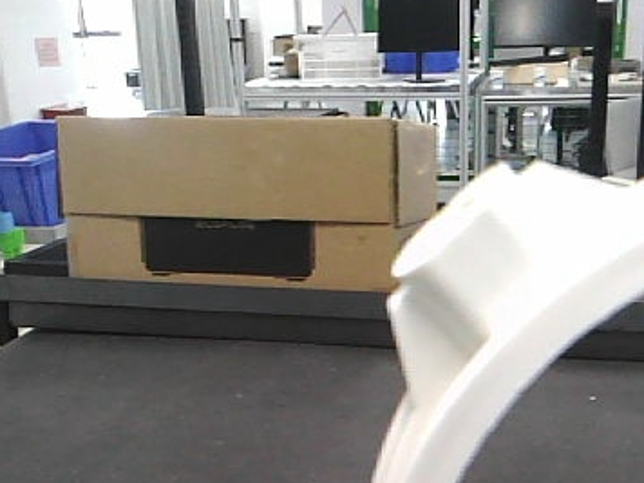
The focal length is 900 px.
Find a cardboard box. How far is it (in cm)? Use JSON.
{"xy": [176, 199], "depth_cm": 113.6}
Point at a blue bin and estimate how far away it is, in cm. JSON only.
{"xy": [2, 169], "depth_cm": 179.4}
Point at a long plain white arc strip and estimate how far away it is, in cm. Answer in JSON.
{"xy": [534, 254], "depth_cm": 8.6}
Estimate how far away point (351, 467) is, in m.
0.84
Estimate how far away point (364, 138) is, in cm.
106.4
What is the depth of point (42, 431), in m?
0.94
